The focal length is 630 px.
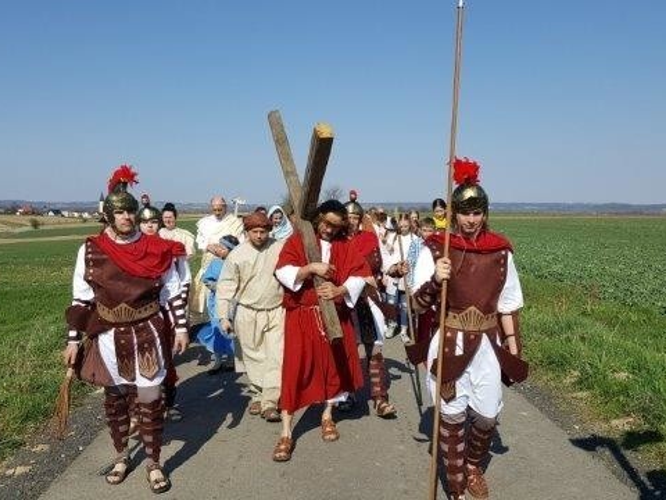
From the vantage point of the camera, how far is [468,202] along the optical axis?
400cm

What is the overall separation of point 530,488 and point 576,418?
5.62ft

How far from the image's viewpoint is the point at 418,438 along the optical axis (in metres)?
5.49

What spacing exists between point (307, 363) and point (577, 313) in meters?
7.91

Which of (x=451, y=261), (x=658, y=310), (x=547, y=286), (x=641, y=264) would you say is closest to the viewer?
(x=451, y=261)

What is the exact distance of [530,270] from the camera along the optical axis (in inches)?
937

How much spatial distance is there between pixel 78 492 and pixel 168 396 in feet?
5.83

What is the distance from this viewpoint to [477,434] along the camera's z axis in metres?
4.30

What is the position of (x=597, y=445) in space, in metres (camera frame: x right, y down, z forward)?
(2.18, 1.61, 5.13)

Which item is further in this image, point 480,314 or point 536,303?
point 536,303

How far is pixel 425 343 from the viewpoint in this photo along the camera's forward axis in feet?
14.6

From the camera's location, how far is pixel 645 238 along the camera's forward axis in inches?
2185

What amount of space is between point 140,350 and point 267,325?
1.70m

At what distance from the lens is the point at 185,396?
7051 millimetres

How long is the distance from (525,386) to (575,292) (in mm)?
9914

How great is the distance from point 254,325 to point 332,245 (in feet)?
4.10

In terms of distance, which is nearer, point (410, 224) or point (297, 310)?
point (297, 310)

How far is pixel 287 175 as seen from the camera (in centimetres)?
450

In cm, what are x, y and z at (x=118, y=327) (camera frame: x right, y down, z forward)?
(-155, 56, 465)

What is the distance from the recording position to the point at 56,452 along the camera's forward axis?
17.5 ft

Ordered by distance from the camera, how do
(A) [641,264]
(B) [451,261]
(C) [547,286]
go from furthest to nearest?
(A) [641,264]
(C) [547,286]
(B) [451,261]

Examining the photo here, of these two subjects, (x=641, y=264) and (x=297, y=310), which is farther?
(x=641, y=264)

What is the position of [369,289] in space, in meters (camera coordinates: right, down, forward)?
(0.37, 0.39, 6.26)
